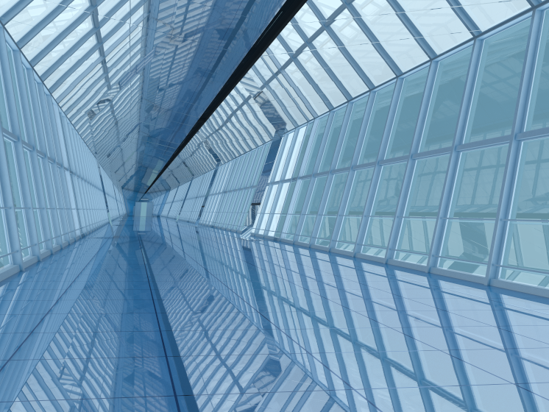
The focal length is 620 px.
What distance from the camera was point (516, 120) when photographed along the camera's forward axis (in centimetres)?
1014

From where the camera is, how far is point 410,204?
112 feet

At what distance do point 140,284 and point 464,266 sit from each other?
96.0ft

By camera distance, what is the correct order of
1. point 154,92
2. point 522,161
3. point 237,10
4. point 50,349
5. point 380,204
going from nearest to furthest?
1. point 50,349
2. point 237,10
3. point 154,92
4. point 380,204
5. point 522,161

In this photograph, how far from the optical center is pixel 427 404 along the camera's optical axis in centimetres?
375

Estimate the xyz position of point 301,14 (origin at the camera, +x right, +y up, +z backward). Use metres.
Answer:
(0.37, 2.55, -8.20)

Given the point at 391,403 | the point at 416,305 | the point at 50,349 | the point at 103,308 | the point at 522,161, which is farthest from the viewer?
the point at 522,161

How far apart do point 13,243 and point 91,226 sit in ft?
41.0

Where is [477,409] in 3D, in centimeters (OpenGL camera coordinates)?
(105, -101, -368)

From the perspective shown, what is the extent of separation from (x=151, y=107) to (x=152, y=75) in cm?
447

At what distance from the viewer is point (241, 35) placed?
9490 millimetres

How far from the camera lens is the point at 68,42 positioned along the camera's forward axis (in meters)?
12.4

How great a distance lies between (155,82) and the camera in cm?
1460

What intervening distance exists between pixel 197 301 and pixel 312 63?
6175 millimetres

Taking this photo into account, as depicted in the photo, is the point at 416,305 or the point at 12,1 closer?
the point at 416,305

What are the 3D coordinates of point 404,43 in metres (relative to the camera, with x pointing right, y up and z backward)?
(2.51, 3.03, -11.65)

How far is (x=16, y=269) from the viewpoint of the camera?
1020 cm

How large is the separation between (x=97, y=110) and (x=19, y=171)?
31.2 ft

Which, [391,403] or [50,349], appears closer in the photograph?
[391,403]

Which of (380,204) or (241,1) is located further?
(380,204)

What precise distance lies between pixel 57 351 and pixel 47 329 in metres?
0.85

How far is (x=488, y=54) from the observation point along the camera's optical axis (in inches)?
1588

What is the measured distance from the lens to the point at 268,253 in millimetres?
16401
